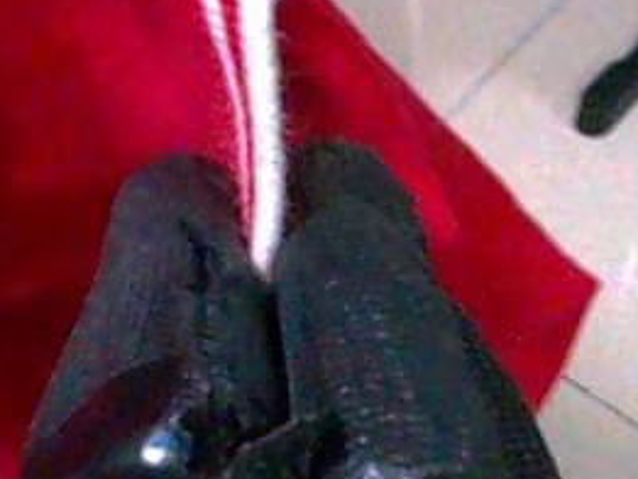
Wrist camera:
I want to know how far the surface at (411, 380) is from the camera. The distance from the camera to the surface at (411, 380) is 6.4 cm.
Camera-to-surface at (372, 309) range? The photo places the surface at (372, 309) at a depth of 6.7 cm.
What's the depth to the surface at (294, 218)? The surface at (294, 218) is at a depth of 7.5 cm.
